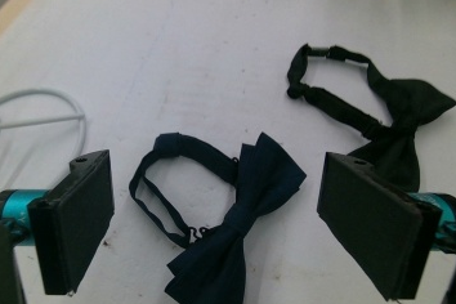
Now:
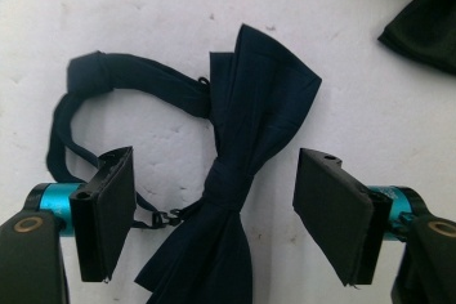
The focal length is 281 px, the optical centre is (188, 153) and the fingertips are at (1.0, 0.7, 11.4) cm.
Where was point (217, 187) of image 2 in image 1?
[232, 216]
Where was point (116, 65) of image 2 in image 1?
[186, 141]
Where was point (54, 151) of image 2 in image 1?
[133, 182]
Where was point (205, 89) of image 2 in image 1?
[235, 164]
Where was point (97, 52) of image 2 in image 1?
[177, 133]
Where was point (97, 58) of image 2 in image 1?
[176, 136]
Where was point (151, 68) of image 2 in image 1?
[206, 147]
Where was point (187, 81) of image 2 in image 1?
[225, 158]
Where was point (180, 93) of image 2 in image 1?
[220, 165]
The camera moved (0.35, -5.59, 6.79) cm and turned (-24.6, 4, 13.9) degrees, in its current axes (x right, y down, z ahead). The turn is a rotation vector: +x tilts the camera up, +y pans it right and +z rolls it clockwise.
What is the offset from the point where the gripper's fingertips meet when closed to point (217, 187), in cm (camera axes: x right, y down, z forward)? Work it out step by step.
Same point in image 1: (232, 216)
Lens distortion: small
With the camera's turn undone = (232, 216) rotated by (24.6, -4, -13.9) degrees = (211, 84)
Shift in y = 84 - 187 = -103 px
Pixels from centre = 84 - 153 = -69 px
Depth = (focal length · move down - pixels from centre · move ahead) / shift = (281 · (-5.59) - (-69) · 6.79) / (-103) = (-1570.79 - (-468.51)) / (-103) = -1102.28 / (-103) = 10.7 cm
Right of the camera = (x - centre x) · depth / focal length = (217 - 188) · 10.7 / 281 = 1.1 cm
Down from the camera = (y - centre y) · depth / focal length = (187 - 153) · 10.7 / 281 = 1.3 cm
From the fingertips = (right, down, depth) - fingertips = (1.1, 1.3, 10.7) - (1.0, 0.7, 11.4) = (0.1, 0.6, -0.7) cm
Between the fingers? yes
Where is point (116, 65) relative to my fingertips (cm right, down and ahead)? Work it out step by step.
Same point in image 1: (186, 141)
Lens distortion: small
With the camera's turn undone = (186, 141) rotated by (24.6, -4, -13.9) degrees = (146, 14)
Shift in y = 14 - 65 = -51 px
Pixels from centre = 14 - 153 = -139 px
Depth = (focal length · move down - pixels from centre · move ahead) / shift = (281 · (-5.59) - (-139) · 6.79) / (-51) = (-1570.79 - (-943.81)) / (-51) = -626.98 / (-51) = 12.3 cm
Right of the camera = (x - centre x) · depth / focal length = (116 - 188) · 12.3 / 281 = -3.2 cm
Down from the camera = (y - centre y) · depth / focal length = (65 - 153) · 12.3 / 281 = -3.9 cm
From the fingertips = (right, down, depth) - fingertips = (-3.2, -3.9, 12.3) - (1.0, 0.7, 11.4) = (-4.2, -4.6, 0.9) cm
Between the fingers? no
